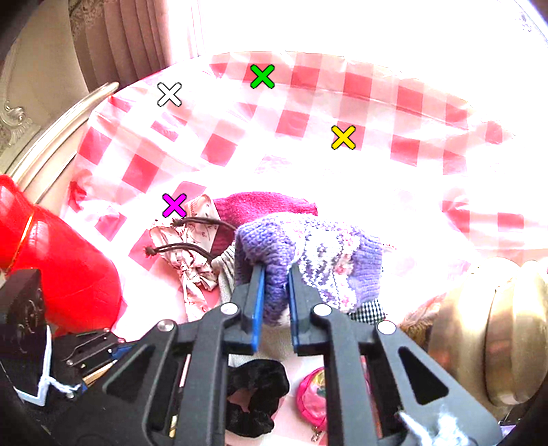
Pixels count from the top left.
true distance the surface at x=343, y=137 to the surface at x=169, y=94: 0.351 m
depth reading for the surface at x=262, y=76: 0.396 m
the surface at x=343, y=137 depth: 0.366 m
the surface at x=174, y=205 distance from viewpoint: 0.316 m
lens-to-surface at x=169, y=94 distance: 0.329 m
